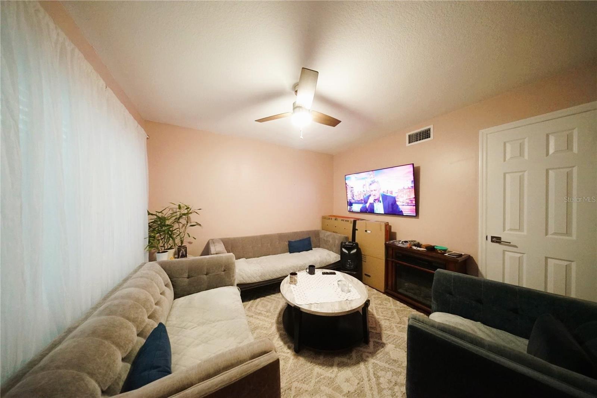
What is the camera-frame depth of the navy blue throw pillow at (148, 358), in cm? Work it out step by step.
Edge pixels: (162, 322), (123, 393)
Physical size parallel to the image plane: about 38.7 cm
Apparent size = sqrt((162 - 123)^2 + (393 - 322)^2) = 81 px
Focal length: about 170 px
Distance = focal length * physical size / apparent size = 170 * 38.7 / 81 = 81.2 cm
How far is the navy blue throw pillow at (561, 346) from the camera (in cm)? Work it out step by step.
Edge pixels: (531, 331), (596, 359)
Physical size parallel to the image plane: about 34.1 cm
Apparent size = sqrt((596 - 531)^2 + (359 - 331)^2) = 71 px
Distance = focal length * physical size / apparent size = 170 * 34.1 / 71 = 81.6 cm
